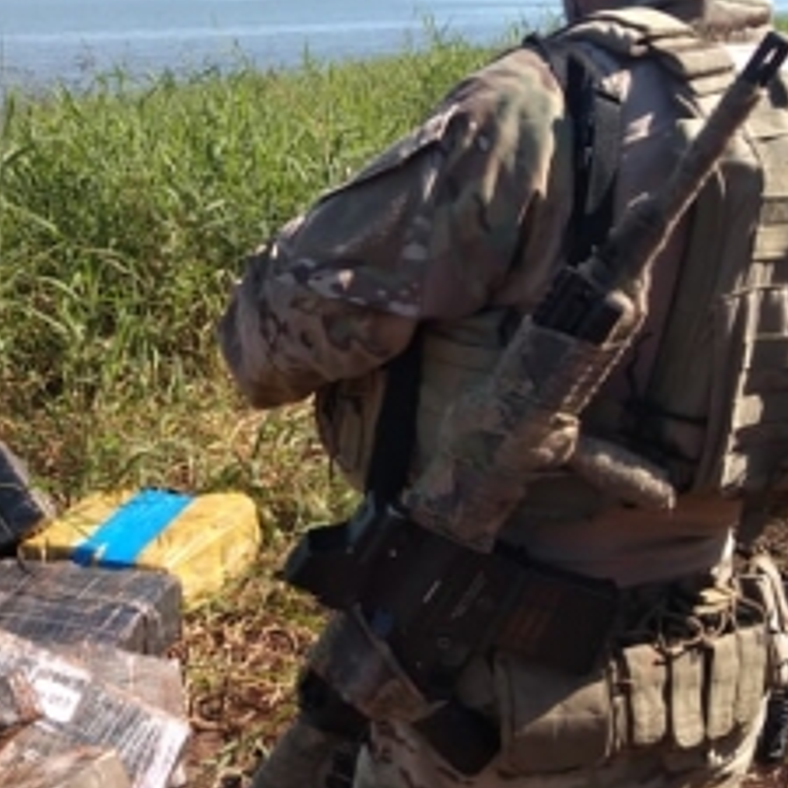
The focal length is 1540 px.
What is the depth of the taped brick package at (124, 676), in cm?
321.1
